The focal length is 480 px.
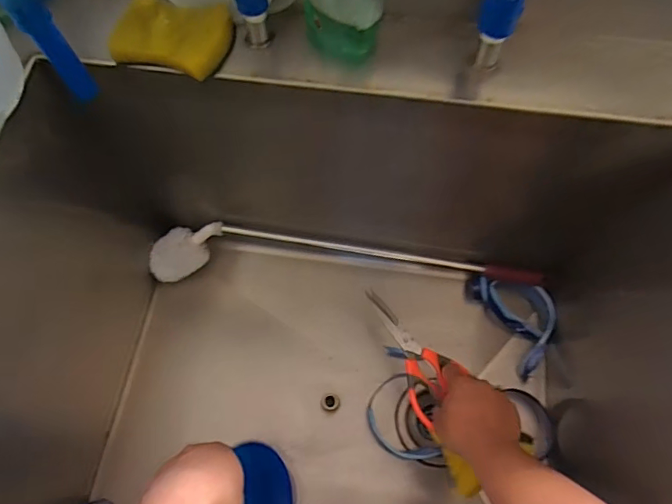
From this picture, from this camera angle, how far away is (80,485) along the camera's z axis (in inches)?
24.47

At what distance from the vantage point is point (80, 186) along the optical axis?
57.5cm

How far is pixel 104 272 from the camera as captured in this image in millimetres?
640

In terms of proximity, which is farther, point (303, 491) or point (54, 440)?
point (303, 491)

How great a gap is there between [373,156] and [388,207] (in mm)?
99

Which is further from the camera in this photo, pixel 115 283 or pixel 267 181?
pixel 267 181

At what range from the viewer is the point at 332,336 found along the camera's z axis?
0.72m

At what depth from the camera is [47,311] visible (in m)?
0.55

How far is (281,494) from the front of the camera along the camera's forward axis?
60.6 cm

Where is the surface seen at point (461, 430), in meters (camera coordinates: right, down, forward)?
(0.128, 0.183, 0.491)

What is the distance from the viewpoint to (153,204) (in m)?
0.71

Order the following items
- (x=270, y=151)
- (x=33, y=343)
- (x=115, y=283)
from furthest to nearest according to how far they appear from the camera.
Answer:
1. (x=270, y=151)
2. (x=115, y=283)
3. (x=33, y=343)

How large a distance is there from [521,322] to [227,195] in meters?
0.52

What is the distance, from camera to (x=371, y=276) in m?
0.76

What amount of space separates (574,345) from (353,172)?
0.47 metres

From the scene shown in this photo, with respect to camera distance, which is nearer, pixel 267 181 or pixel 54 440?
pixel 54 440

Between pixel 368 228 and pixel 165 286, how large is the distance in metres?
0.38

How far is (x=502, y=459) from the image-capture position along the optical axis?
0.44 m

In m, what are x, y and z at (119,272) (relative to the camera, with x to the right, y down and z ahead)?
(-0.302, 0.029, 0.669)

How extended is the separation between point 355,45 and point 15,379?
0.48 meters

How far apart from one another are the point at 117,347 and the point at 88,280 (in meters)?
0.12

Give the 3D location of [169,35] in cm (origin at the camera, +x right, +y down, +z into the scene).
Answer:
(-14.8, -19.2, 42.5)

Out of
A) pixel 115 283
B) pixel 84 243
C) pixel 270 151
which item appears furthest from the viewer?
pixel 270 151
